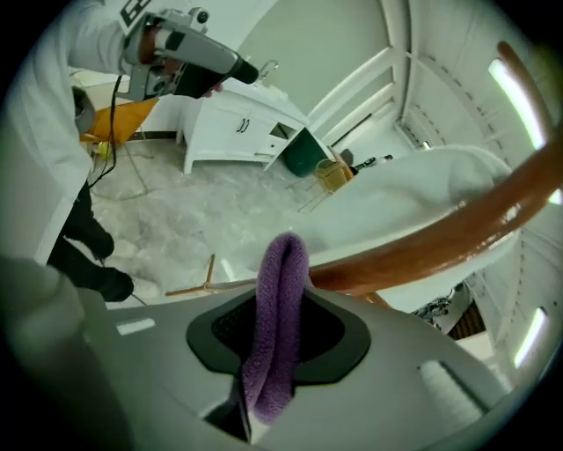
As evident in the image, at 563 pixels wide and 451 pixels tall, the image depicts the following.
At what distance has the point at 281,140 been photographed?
1.259 metres

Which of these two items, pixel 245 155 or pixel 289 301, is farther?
pixel 245 155

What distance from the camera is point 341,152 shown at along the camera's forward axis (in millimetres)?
2923

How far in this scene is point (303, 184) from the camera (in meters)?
2.075

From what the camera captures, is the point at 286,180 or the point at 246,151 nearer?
the point at 246,151

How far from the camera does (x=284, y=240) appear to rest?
9.2 cm

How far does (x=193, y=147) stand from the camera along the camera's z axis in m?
0.782

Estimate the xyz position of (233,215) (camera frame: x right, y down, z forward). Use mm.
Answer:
(-414, -41, 1105)

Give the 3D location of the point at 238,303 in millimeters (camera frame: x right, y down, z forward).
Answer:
(-25, 49, 70)

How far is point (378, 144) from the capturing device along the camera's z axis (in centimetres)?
318.9

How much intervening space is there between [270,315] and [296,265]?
0.036m

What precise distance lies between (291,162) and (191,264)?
185.0cm

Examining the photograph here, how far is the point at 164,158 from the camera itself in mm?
859

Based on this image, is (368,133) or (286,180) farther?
(368,133)

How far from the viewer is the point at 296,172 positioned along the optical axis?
2.025 m

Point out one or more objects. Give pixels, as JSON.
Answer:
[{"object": "cloth", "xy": [275, 325]}, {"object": "pole", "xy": [439, 239]}]

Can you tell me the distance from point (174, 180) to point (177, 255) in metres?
0.595

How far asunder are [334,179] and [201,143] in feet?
7.912
